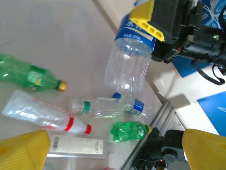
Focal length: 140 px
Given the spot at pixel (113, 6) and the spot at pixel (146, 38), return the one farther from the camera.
spot at pixel (113, 6)
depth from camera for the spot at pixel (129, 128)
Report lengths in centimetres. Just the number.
42
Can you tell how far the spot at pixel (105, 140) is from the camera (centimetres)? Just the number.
36
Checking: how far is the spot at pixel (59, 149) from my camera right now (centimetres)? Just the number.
29
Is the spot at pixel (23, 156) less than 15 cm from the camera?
yes
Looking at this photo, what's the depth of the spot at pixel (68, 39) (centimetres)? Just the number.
49
